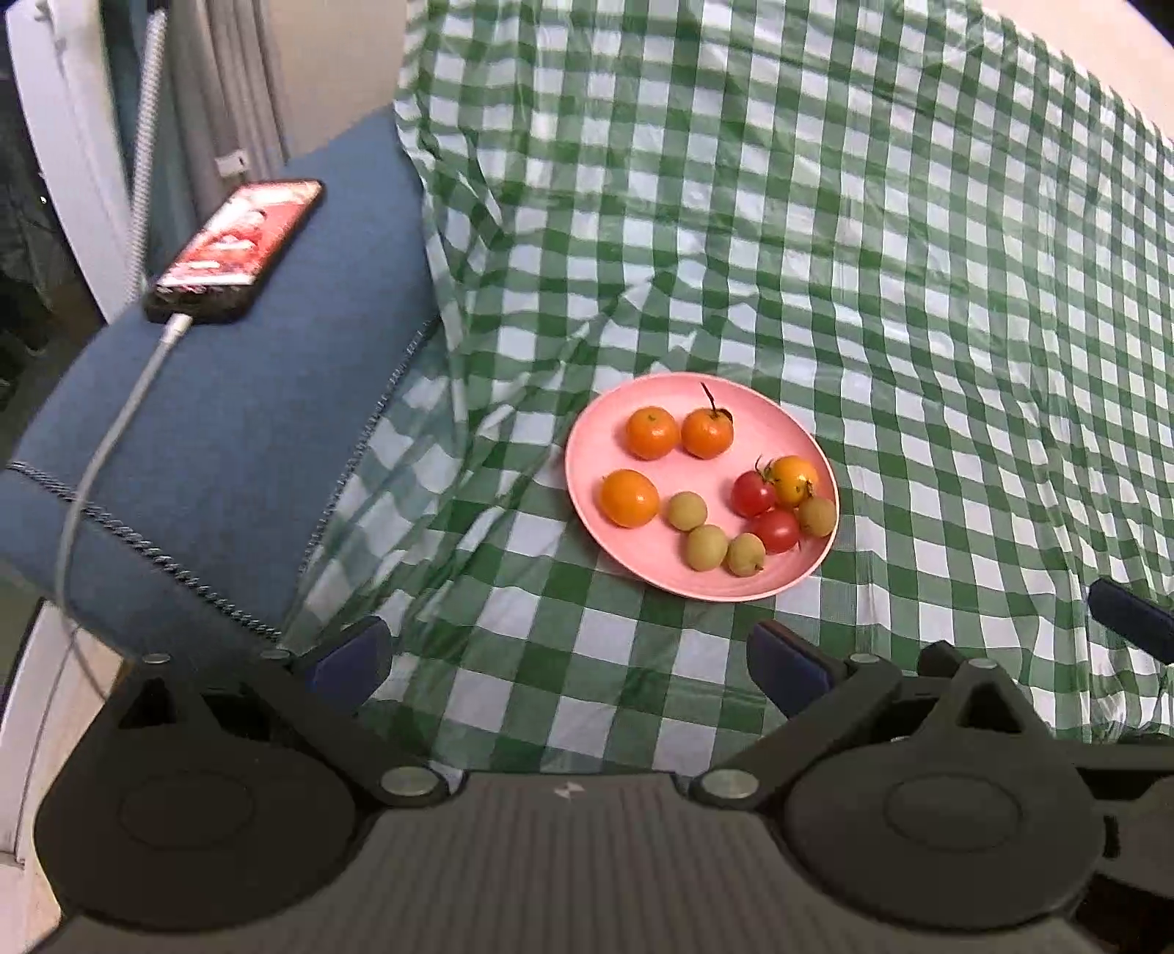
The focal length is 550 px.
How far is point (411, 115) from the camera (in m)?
0.427
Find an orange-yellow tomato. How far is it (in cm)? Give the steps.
Position in the image: (629, 501)
Endpoints: (606, 477), (650, 520)
Span in pixels = √((650 - 606)² + (520 - 477)²) = 62 px
Physical span ≈ 3.9 cm
Distance from the camera = focal length · physical span / span in pixels = 550 · 3.9 / 62 = 34.6 cm
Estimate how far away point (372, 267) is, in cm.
33.5
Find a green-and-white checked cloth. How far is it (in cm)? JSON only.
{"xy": [890, 216], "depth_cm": 50.1}
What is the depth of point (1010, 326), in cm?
47.9
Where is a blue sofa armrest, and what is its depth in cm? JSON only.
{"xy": [213, 494], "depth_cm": 21.7}
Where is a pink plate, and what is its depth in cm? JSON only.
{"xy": [768, 432], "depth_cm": 40.9}
